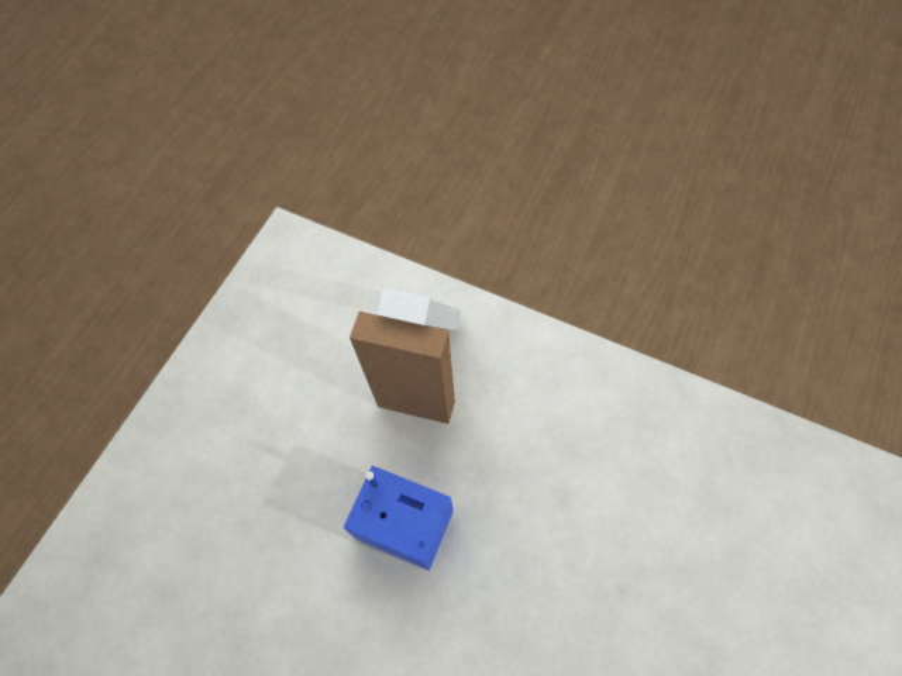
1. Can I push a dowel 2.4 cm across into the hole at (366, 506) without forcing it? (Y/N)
N
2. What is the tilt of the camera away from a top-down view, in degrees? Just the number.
25
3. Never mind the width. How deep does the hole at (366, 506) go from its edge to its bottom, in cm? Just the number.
0.4
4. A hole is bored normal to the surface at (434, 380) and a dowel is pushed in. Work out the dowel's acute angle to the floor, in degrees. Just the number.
0
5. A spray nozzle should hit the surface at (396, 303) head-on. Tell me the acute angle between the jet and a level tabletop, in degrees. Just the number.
65
